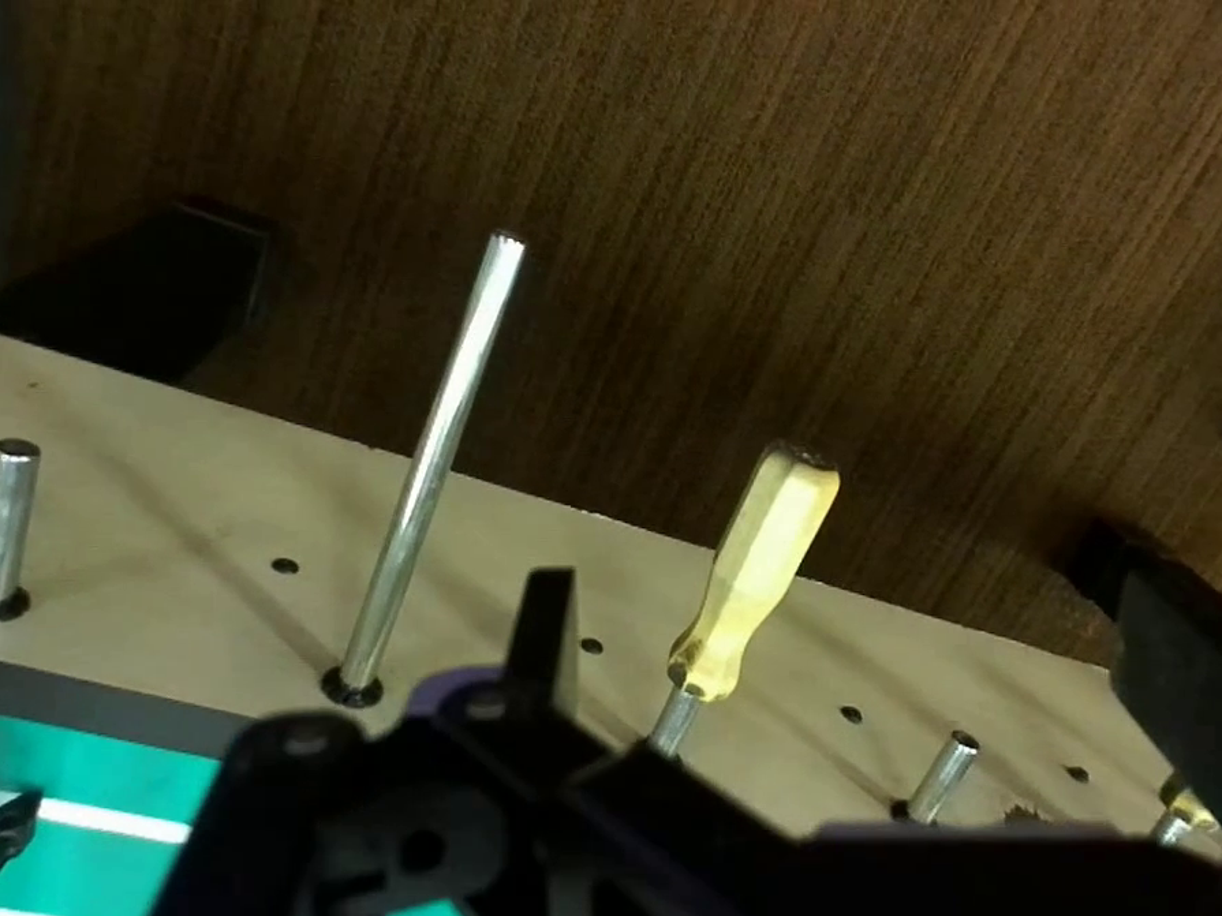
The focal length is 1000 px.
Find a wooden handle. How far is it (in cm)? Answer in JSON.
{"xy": [795, 482], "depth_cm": 41.2}
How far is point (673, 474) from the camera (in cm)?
135.0
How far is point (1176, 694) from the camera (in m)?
0.142
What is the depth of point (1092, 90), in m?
1.199
